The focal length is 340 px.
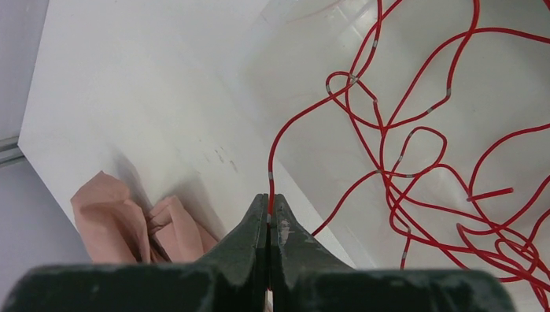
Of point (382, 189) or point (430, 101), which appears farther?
point (382, 189)

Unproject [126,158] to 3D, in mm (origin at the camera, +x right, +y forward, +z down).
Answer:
(-157, 357, 3)

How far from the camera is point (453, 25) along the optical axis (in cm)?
16.3

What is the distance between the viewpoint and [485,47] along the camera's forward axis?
0.16m

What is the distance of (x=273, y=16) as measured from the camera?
8.35 inches

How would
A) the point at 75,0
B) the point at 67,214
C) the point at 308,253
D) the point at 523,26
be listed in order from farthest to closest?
1. the point at 67,214
2. the point at 75,0
3. the point at 523,26
4. the point at 308,253

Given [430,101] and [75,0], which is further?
[75,0]

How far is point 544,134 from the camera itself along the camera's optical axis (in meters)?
0.16

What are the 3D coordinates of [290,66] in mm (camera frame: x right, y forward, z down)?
(10, 217, -57)

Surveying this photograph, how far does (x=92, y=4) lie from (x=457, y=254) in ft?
1.15

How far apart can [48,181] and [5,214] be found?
7.6 cm

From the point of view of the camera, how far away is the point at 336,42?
19.6 centimetres

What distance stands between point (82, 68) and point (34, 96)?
13.2 cm

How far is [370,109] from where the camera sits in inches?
7.84

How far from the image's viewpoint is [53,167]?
1.516 feet

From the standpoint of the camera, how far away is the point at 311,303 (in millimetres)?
31

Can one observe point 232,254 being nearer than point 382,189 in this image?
Yes

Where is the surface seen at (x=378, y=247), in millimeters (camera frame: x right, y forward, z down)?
(70, 229, 62)

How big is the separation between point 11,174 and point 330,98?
1.763 feet

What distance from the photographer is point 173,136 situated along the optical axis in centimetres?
30.4

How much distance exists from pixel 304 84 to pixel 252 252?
15.3 cm

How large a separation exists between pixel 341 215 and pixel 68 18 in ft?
1.04

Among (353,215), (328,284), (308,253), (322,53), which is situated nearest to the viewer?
(328,284)
